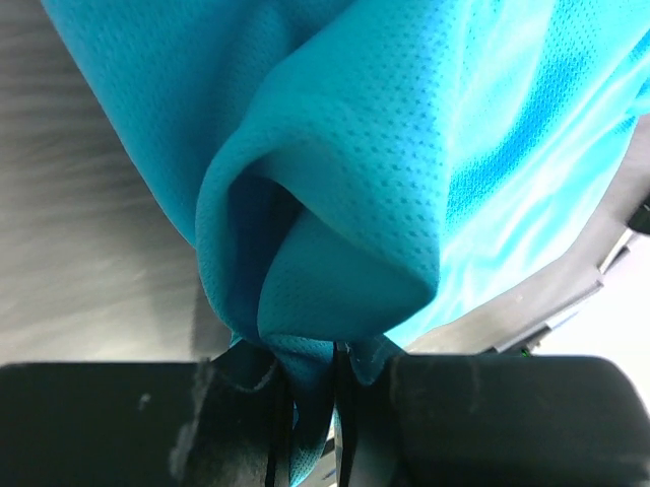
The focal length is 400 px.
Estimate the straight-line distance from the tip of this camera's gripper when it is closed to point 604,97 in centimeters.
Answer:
14.0

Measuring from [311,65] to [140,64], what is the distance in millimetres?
31

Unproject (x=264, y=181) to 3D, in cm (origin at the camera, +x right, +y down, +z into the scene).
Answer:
(-1.2, -1.3, 7.8)

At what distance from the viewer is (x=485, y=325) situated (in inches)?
15.10

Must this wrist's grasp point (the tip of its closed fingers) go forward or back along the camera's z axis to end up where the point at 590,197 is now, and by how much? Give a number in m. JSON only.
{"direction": "forward", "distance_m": 0.052}

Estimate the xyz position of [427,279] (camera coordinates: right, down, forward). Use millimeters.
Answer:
(17, 6, 67)

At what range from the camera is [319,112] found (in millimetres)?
61

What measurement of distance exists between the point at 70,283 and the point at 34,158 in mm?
36

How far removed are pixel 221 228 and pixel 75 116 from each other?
37 millimetres

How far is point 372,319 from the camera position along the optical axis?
7.6 cm

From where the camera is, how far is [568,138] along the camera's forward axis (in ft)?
0.53

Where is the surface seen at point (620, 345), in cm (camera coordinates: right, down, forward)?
(55.9, 19.0, 74.9)

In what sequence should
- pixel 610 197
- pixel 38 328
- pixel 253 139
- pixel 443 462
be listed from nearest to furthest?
pixel 443 462
pixel 253 139
pixel 38 328
pixel 610 197

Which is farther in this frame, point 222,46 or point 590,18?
point 590,18

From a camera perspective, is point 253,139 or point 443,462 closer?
point 443,462

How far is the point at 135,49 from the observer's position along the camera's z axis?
2.74 inches

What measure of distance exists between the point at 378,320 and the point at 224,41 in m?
0.06

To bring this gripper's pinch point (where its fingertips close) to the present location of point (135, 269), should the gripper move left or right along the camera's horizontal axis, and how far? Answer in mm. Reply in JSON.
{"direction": "left", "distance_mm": 49}

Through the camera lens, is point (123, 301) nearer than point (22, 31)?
No

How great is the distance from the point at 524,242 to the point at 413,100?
16.0 cm

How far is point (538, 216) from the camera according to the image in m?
0.19

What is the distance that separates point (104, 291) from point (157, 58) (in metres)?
0.07

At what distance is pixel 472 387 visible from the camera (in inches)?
1.27

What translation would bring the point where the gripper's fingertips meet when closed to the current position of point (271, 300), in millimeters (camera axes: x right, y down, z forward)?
(-7, -7, -70)

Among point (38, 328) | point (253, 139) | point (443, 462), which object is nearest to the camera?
point (443, 462)

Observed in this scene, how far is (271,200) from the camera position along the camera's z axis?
3.26 inches

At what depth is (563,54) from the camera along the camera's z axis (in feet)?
0.40
